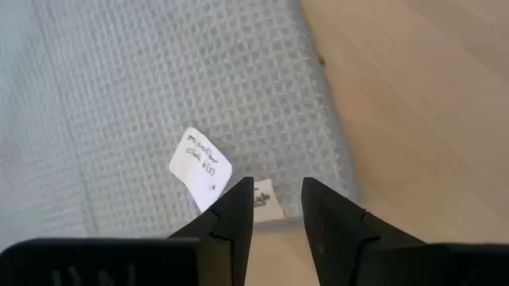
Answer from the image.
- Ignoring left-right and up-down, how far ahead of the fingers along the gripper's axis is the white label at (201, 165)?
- 54 mm
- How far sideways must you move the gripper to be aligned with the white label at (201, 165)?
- left: 46 mm
